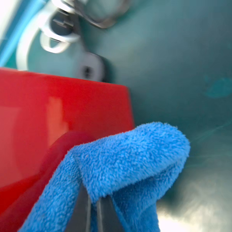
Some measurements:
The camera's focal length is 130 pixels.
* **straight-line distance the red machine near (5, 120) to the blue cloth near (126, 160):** 80 millimetres
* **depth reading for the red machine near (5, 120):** 73 millimetres
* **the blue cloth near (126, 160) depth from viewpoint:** 76 millimetres
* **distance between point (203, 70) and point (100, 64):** 118 millimetres
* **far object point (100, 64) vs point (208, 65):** point (100, 64)
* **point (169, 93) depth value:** 160 millimetres
